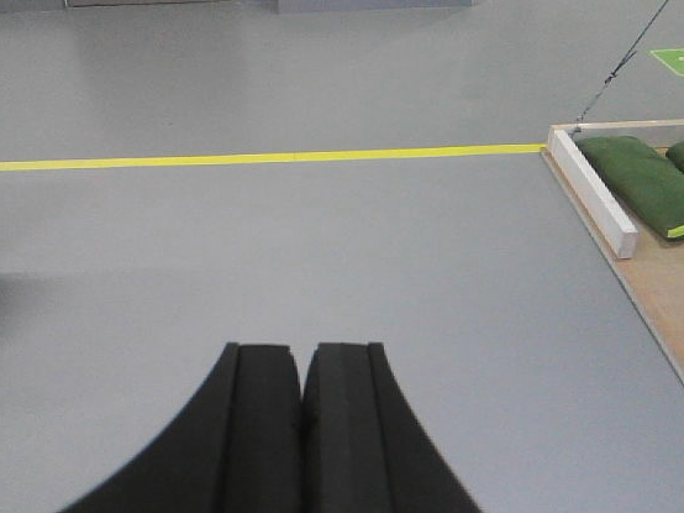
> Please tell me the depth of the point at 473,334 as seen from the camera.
51.6 in
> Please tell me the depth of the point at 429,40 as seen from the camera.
104.2 in
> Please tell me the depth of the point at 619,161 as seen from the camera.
65.4 in
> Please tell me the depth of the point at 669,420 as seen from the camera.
45.0 in
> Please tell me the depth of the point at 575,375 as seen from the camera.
48.2 in
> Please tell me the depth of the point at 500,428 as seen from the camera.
44.7 in
